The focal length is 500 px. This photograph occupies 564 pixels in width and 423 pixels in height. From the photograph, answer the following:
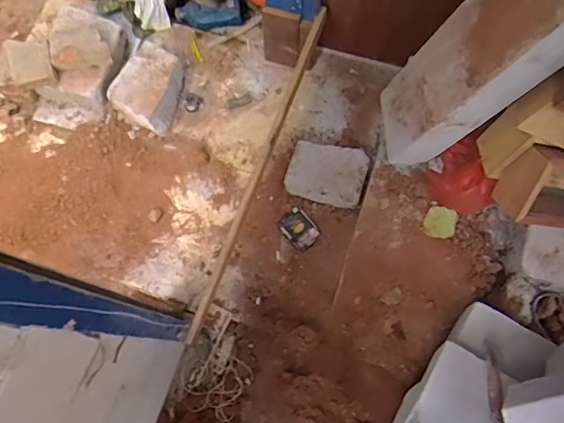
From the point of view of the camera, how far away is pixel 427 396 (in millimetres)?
876

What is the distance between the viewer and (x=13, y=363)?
0.482 meters

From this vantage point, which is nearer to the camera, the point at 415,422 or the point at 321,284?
the point at 415,422

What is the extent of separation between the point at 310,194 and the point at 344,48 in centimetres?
43.6

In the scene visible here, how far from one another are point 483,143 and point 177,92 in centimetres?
81.6

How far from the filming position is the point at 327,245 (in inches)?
52.37

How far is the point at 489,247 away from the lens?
4.090ft

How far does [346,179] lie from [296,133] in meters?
0.216

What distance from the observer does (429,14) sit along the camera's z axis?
3.393 feet

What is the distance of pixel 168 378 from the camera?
122.9cm

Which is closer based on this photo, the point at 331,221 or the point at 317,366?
the point at 317,366

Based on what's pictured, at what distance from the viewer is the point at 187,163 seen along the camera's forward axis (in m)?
1.400

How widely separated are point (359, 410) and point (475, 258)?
459mm

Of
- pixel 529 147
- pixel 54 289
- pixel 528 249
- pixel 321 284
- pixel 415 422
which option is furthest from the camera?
pixel 321 284

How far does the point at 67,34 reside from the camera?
4.459ft

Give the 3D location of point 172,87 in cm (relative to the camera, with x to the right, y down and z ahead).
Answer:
(-30.1, -34.2, 137.8)

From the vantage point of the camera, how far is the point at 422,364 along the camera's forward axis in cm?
116.0

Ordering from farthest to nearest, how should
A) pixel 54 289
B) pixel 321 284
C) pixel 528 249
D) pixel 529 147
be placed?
pixel 321 284, pixel 528 249, pixel 529 147, pixel 54 289

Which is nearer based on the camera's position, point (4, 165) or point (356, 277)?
point (356, 277)

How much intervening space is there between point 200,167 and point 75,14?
1.873ft

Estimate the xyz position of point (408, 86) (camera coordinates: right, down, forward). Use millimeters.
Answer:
(285, -282, 1130)

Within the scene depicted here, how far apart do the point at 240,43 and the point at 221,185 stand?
44.1 cm

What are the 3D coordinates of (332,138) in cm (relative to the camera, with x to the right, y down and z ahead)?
(14.3, -20.9, 142.1)
